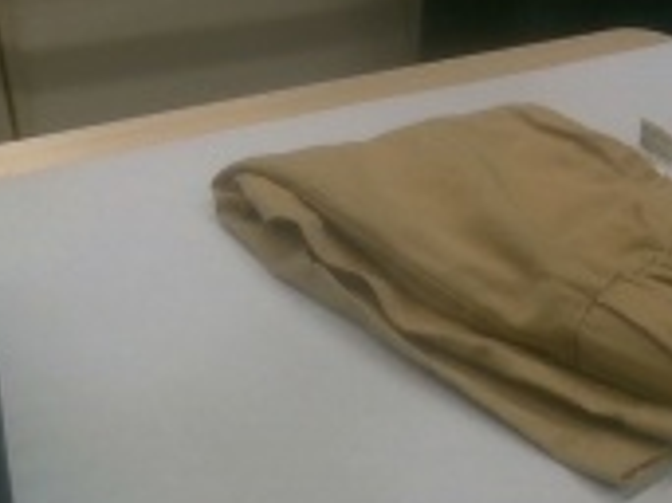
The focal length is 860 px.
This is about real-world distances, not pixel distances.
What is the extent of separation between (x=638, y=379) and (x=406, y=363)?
75 mm

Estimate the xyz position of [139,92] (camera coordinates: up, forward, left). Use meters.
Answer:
(0.296, 1.630, 0.371)

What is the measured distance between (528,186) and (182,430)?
0.661 ft

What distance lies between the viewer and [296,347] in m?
0.298

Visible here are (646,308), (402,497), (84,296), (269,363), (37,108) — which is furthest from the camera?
(37,108)

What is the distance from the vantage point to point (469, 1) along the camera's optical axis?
1.606m

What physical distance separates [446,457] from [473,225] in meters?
0.104

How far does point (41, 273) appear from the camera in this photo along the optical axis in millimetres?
338

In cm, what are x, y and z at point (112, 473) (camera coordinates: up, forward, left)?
(-6.5, 24.1, 6.5)

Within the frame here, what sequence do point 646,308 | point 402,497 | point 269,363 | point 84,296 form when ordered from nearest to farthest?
point 402,497
point 646,308
point 269,363
point 84,296

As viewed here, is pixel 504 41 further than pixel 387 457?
Yes

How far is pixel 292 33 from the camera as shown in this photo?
5.807 ft

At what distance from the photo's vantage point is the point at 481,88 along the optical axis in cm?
54.6

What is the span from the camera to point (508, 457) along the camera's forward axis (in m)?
0.251

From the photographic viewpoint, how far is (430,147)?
0.398 m

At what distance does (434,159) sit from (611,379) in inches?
5.79

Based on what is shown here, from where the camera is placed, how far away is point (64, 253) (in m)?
0.353

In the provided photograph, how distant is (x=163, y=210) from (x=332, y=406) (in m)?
0.157

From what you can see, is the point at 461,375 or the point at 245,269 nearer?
the point at 461,375

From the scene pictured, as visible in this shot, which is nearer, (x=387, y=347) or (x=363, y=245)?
(x=387, y=347)

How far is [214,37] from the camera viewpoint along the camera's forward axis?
5.496ft

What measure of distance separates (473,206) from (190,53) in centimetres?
140.7

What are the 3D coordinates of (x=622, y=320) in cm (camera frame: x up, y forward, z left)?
(-2.2, 26.5, -8.9)
